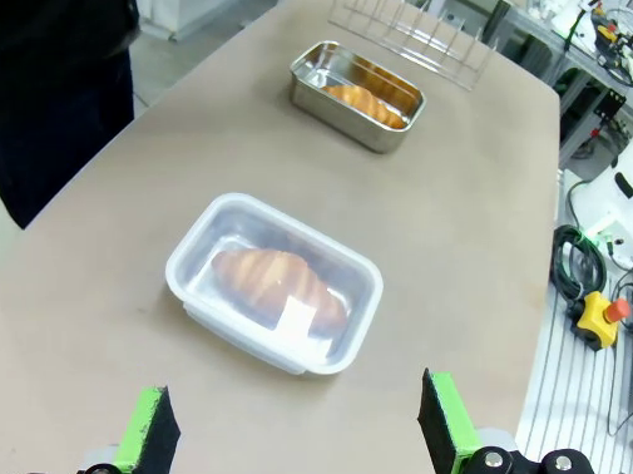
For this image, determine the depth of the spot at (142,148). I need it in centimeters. 53.4 centimeters
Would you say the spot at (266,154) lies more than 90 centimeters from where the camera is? no
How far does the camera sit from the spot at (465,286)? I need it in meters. 0.551 meters
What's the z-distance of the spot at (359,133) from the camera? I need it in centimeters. 61.3 centimeters
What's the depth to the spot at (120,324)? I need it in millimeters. 414 millimeters
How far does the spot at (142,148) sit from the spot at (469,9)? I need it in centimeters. 271.8 centimeters
